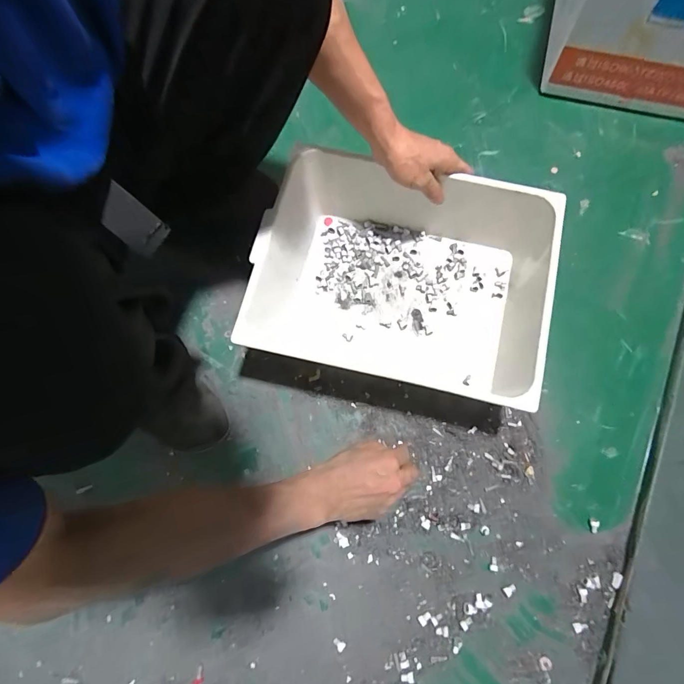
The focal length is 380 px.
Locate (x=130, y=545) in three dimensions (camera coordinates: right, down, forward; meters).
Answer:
(-0.162, 0.159, 0.306)

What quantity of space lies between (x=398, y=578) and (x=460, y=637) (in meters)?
0.100

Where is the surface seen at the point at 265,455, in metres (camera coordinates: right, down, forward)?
(-0.103, 0.159, 0.536)

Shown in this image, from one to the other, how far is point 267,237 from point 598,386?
0.492 meters

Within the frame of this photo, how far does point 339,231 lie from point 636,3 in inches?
19.11

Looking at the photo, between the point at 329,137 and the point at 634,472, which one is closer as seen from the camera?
the point at 634,472

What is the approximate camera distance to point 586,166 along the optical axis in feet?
1.994

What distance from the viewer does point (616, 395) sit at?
0.505 meters

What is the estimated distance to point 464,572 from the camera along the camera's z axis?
46.6 centimetres

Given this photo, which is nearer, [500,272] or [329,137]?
[500,272]

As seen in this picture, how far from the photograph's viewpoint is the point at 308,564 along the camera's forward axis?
0.490m

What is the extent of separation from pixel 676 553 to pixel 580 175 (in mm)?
632

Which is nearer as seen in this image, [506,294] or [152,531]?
[152,531]

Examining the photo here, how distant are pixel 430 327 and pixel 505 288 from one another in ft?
0.420

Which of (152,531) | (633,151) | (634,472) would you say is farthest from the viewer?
(633,151)

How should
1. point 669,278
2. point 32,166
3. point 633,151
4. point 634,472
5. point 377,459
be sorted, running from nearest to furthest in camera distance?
point 32,166
point 377,459
point 634,472
point 669,278
point 633,151

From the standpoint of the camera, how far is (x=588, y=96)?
63.4 centimetres

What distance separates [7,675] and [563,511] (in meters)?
0.728

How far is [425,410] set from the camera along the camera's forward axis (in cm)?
52.4

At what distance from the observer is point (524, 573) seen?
459mm

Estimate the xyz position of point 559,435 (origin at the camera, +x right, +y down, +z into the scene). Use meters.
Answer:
(0.303, 0.131, 0.502)

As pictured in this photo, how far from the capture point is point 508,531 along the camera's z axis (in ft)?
1.564

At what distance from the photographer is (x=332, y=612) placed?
1.552 ft
